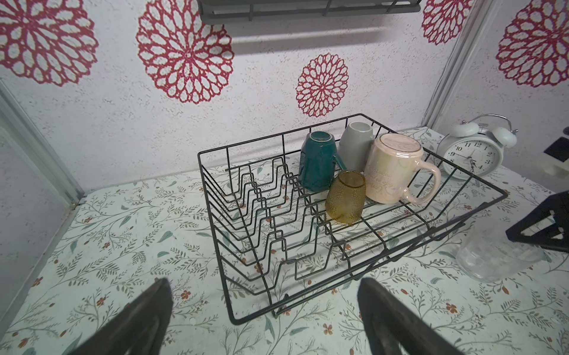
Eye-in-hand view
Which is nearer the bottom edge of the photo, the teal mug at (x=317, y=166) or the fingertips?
the fingertips
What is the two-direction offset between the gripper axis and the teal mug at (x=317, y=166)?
right: 98 mm, down: 85 mm
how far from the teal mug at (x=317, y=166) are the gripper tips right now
347 mm
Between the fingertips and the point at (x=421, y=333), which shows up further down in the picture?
the point at (x=421, y=333)
